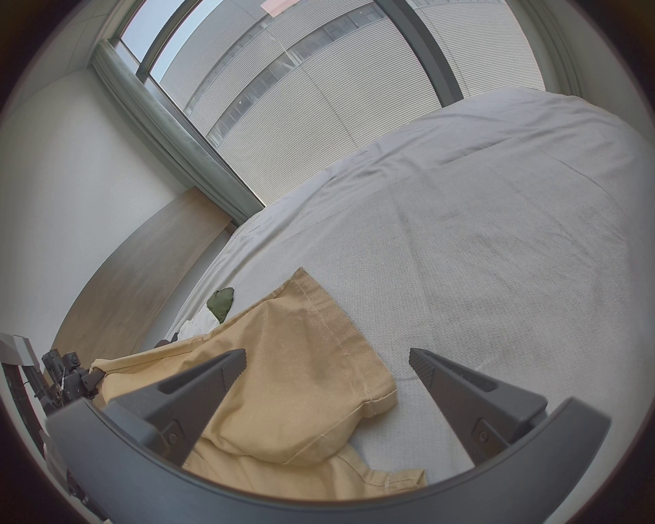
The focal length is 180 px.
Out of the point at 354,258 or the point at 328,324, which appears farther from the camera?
the point at 354,258

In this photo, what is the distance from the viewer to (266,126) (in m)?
0.878

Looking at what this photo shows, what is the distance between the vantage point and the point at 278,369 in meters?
0.157

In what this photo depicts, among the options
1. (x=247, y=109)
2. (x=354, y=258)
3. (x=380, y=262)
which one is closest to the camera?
(x=380, y=262)

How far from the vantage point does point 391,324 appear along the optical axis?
0.466 ft

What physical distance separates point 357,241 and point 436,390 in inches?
8.34

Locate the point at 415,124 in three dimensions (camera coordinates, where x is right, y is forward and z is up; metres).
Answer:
(0.352, 0.542, 0.547)

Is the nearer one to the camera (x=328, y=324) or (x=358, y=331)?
(x=358, y=331)

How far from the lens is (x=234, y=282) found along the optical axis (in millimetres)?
463

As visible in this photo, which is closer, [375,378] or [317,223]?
[375,378]

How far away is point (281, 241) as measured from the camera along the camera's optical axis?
0.444m

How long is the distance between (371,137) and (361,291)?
1.016m

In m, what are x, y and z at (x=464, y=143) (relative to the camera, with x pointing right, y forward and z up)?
(0.277, 0.256, 0.240)

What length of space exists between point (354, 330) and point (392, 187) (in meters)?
0.265

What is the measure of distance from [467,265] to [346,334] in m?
0.125

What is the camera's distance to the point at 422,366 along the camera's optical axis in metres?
0.076

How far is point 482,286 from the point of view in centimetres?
11.0

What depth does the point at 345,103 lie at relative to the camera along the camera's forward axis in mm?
757

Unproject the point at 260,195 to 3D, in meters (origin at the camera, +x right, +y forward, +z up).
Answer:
(-0.481, 1.192, 0.482)

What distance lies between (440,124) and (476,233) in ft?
1.713

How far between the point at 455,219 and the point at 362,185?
265mm

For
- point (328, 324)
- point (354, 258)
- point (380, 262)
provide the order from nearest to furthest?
1. point (328, 324)
2. point (380, 262)
3. point (354, 258)

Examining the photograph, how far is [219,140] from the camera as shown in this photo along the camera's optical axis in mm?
943
